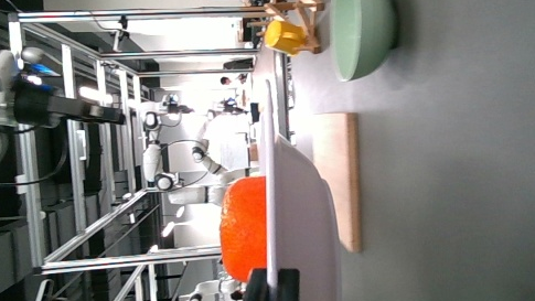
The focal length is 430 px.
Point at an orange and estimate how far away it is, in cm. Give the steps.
Location: (243, 222)
Opposite edges: (242, 178), (244, 281)
Span in pixels = √((244 − 242)² + (281 − 178)²) = 103 px
True span ≈ 5.9 cm
Distance from the camera = focal length × true span ÷ span in pixels = 430 × 5.9 ÷ 103 = 24.6 cm
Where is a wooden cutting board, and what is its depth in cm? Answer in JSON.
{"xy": [333, 130], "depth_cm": 80.9}
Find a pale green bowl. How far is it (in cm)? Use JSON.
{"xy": [363, 15], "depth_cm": 47.1}
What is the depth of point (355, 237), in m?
0.728
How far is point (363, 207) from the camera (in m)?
0.702
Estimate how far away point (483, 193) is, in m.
0.347
